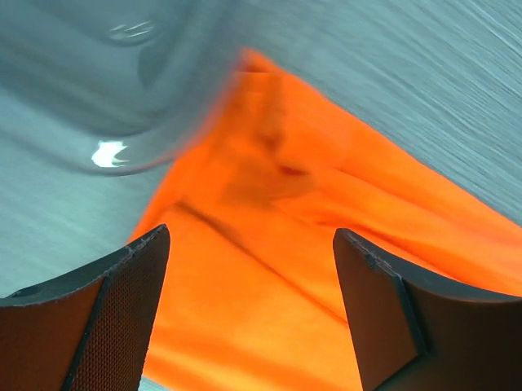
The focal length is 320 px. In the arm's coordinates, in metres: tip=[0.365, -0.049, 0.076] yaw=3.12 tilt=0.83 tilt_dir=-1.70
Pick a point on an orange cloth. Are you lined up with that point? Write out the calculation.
Orange cloth: pixel (289, 169)
Where the gripper would land if it went straight down: (244, 219)
Gap right in the picture: about 0.029 m
Gap up in the picture: about 0.034 m
Picture right, in the arm's axes = (cos(yaw), sin(yaw)) = (cos(3.12), sin(3.12)) = (-1.000, 0.022)
Picture up, in the arm's axes = (-sin(yaw), cos(yaw)) = (-0.022, -1.000)
Move = gap right * picture right + gap up * picture up = 0.029 * (-1.000, 0.022) + 0.034 * (-0.022, -1.000) = (-0.030, -0.033) m
Target = tip + move = (0.365, -0.049) + (-0.030, -0.033) = (0.335, -0.082) m
Distance to move = sqrt((-0.030)^2 + (-0.033)^2) = 0.045 m
Lined up (within 0.02 m)? 0.045 >= 0.02, so no
